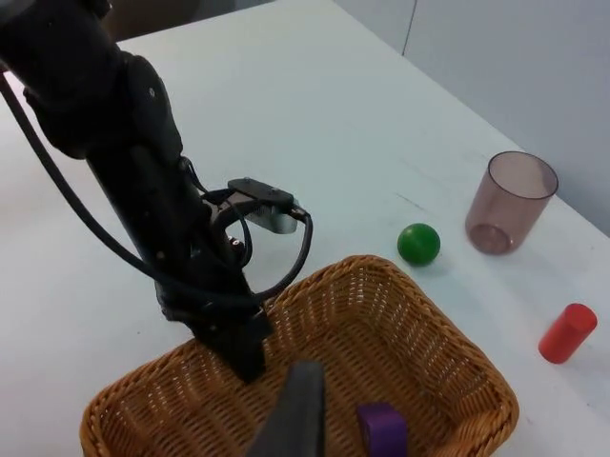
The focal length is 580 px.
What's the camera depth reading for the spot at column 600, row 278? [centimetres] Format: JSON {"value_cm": 63.6}
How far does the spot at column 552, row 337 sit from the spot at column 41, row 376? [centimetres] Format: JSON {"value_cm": 45.5}
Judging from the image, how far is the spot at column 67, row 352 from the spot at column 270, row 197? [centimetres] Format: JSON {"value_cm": 23.3}
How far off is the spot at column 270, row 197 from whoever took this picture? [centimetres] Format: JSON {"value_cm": 44.9}
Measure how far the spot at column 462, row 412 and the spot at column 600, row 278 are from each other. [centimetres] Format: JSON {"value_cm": 26.2}
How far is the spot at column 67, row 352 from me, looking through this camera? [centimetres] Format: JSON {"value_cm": 51.3}
